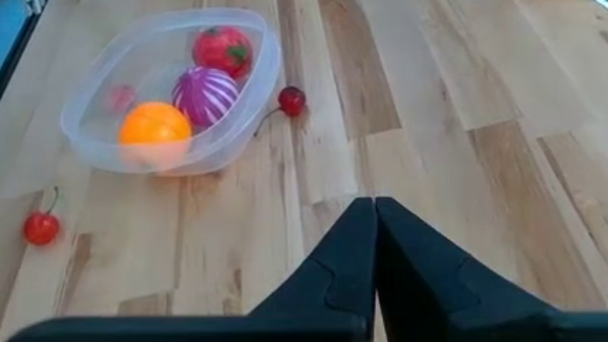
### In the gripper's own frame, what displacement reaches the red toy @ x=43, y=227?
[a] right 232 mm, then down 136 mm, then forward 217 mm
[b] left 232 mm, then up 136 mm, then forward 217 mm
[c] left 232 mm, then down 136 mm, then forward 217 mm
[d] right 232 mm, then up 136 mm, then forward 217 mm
[c]

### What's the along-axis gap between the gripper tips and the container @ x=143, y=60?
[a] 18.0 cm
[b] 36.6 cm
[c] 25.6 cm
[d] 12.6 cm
[b]

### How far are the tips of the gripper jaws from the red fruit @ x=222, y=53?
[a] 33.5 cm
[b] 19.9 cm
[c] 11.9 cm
[a]

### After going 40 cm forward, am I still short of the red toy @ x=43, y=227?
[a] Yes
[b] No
[b]

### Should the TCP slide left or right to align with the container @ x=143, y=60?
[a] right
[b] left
[b]

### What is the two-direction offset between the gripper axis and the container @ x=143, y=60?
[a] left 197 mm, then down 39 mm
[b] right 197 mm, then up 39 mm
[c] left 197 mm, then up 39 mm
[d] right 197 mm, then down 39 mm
[a]

